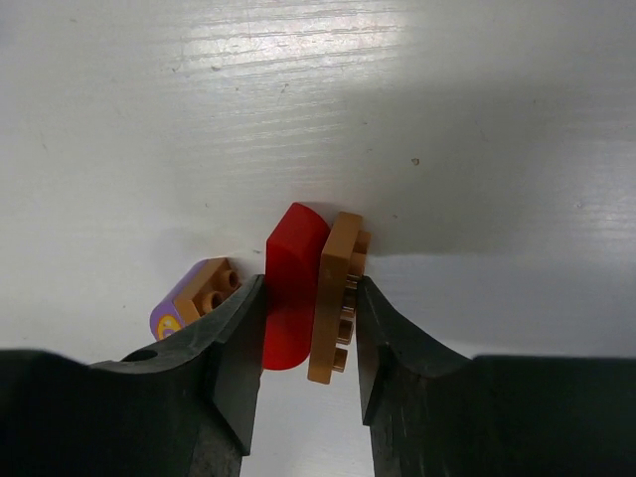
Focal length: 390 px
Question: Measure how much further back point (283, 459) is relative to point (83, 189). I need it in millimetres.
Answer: About 73 mm further away.

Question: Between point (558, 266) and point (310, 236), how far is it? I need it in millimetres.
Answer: That's roughly 94 mm.

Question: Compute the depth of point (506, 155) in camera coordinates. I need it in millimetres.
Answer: Around 130 mm.

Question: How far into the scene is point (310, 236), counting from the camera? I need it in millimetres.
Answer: 142 mm from the camera.

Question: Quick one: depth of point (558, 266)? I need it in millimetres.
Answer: Estimated at 145 mm.

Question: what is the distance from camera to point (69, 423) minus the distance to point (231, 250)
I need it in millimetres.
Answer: I'd say -133 mm.

